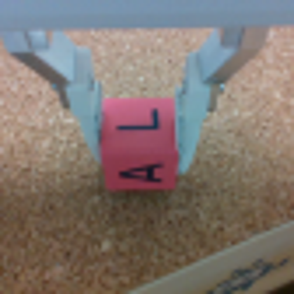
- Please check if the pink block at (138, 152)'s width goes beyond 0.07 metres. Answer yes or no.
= no
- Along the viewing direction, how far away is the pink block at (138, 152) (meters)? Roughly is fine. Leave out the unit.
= 0.17
